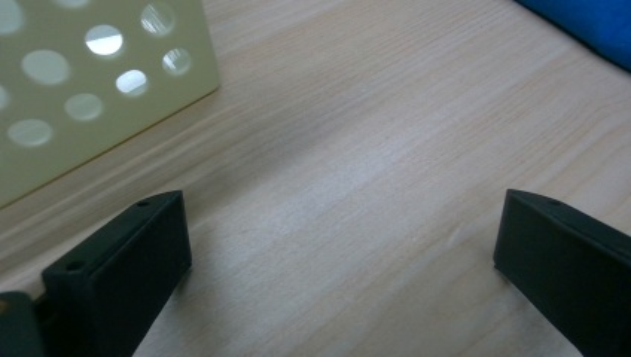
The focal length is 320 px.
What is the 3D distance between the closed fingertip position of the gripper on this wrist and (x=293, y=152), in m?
0.024

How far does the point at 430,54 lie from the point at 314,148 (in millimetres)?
69

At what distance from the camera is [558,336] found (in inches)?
3.48

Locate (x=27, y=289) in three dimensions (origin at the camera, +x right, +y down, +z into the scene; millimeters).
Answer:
(-82, 31, 91)

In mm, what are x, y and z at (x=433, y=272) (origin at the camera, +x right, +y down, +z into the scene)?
(35, 28, 96)

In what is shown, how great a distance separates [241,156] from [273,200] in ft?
0.067

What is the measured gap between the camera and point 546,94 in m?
0.128

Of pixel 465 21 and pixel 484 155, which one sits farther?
pixel 465 21

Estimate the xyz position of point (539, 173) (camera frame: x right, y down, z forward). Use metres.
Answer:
(0.078, -0.002, 0.112)

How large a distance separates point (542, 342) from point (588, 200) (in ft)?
0.170

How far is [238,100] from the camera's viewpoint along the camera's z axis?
12.5 centimetres

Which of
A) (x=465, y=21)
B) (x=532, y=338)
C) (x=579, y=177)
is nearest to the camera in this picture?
(x=532, y=338)

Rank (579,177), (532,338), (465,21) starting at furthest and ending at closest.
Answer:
(465,21) > (579,177) > (532,338)

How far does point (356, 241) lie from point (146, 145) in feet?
0.267

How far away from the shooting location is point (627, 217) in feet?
0.343

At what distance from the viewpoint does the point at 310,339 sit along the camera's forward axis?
0.288 ft

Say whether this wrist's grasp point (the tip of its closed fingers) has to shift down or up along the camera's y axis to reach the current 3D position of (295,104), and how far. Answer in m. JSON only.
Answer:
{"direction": "up", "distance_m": 0.036}

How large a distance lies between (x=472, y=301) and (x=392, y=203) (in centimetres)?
3.7

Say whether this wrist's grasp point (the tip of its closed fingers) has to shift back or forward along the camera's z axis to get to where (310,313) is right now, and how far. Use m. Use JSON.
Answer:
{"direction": "back", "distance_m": 0.023}

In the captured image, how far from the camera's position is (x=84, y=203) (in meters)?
0.105

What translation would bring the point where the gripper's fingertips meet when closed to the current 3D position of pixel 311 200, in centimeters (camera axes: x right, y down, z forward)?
(-1.1, 0.0, -0.7)

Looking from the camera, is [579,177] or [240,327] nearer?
[240,327]

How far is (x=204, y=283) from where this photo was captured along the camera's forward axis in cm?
9.4

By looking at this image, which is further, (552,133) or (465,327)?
(552,133)

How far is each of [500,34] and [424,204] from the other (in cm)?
9.5

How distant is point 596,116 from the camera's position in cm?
12.3

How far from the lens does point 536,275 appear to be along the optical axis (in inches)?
2.87
